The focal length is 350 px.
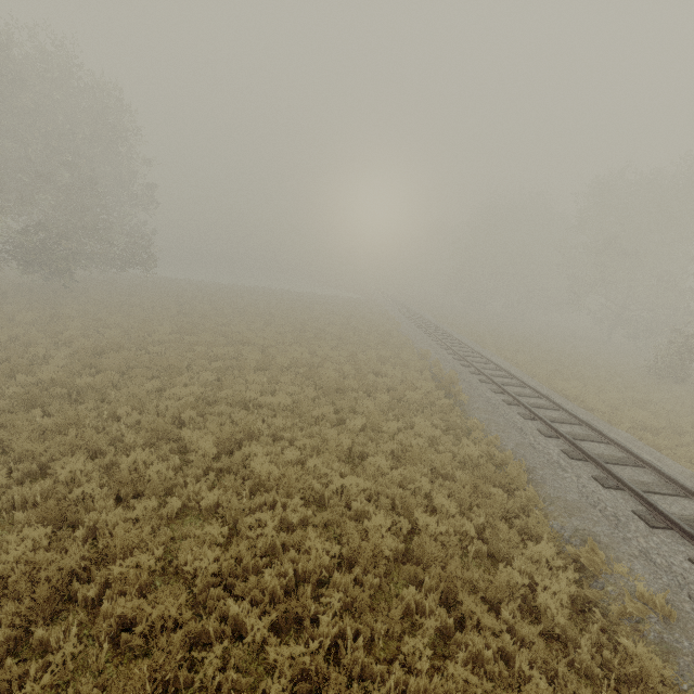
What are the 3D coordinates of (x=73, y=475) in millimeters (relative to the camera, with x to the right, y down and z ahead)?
(-5194, 2437, 6582)

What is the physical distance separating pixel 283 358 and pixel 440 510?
9.36 metres

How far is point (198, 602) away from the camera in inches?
192

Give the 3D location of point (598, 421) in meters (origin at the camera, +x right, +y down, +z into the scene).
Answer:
(9.17, 2.71, 12.68)

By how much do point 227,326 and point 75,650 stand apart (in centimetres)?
1735

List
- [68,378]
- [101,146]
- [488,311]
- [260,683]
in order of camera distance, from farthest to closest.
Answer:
[488,311]
[101,146]
[68,378]
[260,683]

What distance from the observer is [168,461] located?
24.2 ft

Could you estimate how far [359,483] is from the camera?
735 centimetres

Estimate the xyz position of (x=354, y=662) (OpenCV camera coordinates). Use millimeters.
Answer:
(86, 3848, 4238)

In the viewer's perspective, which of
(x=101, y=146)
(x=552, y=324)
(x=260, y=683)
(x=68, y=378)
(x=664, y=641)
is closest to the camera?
(x=260, y=683)

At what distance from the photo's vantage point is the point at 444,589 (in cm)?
530

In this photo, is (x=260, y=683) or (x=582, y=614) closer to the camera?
(x=260, y=683)

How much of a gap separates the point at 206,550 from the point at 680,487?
10.5 metres

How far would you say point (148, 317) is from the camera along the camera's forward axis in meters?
21.5

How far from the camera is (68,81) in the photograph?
2322 cm

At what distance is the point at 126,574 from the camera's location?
15.3ft

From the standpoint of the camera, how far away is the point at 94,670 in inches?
157

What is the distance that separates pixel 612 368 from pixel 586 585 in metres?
21.4

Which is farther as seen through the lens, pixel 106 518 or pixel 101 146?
pixel 101 146

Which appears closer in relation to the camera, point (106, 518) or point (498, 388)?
point (106, 518)

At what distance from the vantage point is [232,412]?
1040cm

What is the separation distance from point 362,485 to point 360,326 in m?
19.3
